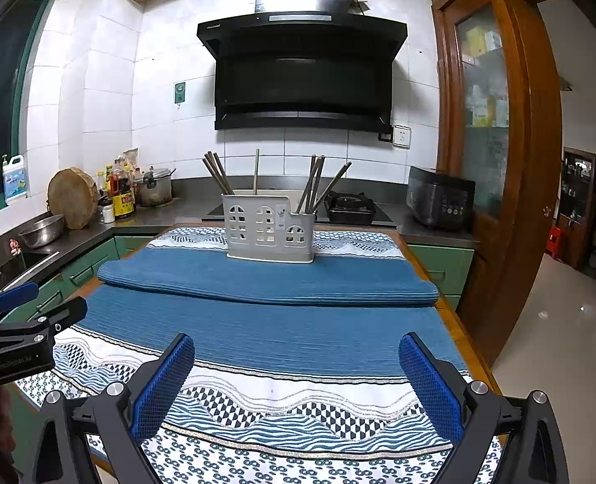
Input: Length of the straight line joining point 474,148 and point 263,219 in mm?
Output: About 1092mm.
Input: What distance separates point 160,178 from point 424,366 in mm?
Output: About 1391mm.
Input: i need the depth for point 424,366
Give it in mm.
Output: About 79mm.
